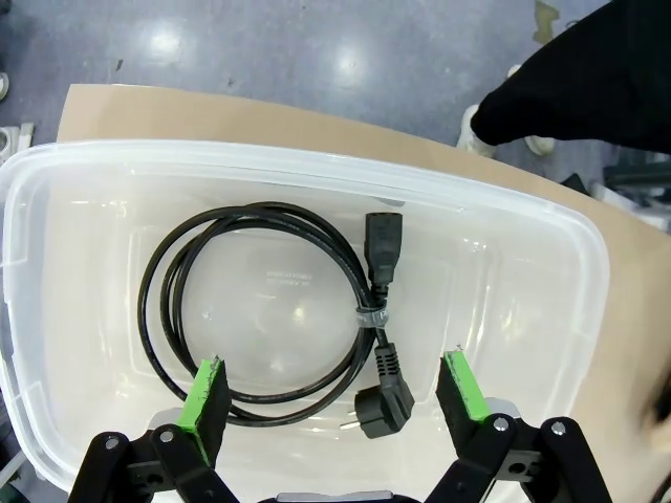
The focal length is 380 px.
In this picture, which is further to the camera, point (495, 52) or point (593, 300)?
point (495, 52)

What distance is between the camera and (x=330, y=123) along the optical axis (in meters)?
0.253

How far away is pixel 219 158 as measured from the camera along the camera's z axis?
0.145 meters

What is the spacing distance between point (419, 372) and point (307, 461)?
0.127m

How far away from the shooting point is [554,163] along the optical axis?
116.2 cm

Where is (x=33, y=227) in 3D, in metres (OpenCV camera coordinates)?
(-0.175, -0.017, 0.171)

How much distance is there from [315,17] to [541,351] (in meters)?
1.197

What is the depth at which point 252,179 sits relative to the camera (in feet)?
0.738

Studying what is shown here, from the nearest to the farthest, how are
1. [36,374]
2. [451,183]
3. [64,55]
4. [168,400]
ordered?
[451,183]
[36,374]
[168,400]
[64,55]

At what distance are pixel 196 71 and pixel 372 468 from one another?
46.67 inches

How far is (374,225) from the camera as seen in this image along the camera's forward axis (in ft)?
0.768

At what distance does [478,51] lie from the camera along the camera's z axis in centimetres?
108.1

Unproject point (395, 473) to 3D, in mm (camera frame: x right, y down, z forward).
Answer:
(55, 195, 304)

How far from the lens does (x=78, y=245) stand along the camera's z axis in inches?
8.79

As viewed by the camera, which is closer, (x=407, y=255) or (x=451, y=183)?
(x=451, y=183)

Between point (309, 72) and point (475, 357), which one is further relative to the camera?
point (309, 72)

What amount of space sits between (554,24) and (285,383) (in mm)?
1530

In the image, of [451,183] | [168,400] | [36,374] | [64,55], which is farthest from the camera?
[64,55]

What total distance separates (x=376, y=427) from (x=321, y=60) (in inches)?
43.57

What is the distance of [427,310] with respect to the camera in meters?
0.271

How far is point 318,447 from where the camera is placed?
0.874ft

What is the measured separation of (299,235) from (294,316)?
0.060 meters

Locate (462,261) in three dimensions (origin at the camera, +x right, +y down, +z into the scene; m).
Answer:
(0.092, 0.002, 0.263)
